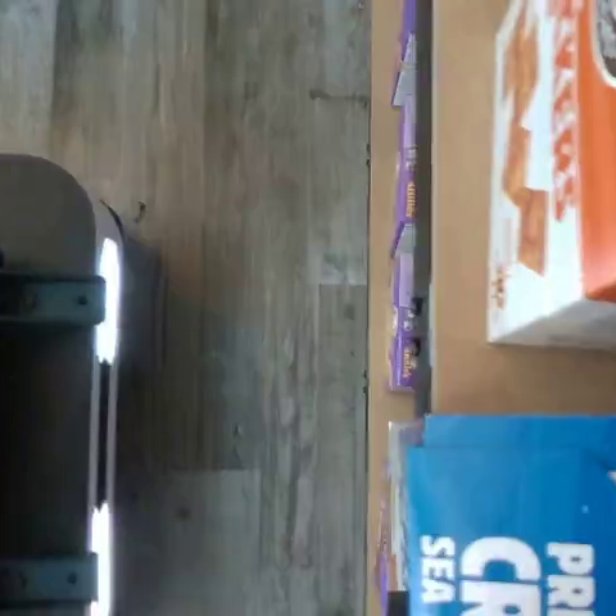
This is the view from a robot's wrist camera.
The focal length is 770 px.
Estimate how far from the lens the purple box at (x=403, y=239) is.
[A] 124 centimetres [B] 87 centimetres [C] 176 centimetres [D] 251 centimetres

B

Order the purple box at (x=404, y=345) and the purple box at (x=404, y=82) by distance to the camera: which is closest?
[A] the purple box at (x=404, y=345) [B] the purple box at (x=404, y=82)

A

